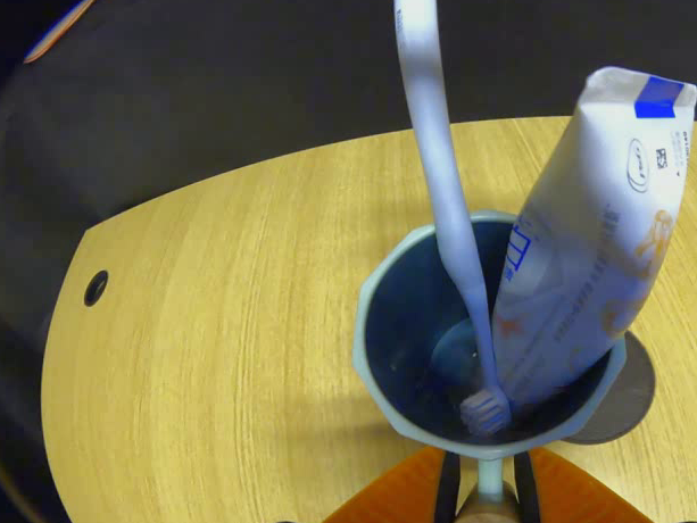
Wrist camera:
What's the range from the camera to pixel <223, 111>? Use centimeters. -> 37
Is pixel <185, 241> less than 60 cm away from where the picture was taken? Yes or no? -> Yes.
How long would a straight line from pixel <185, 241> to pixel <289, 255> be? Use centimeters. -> 18
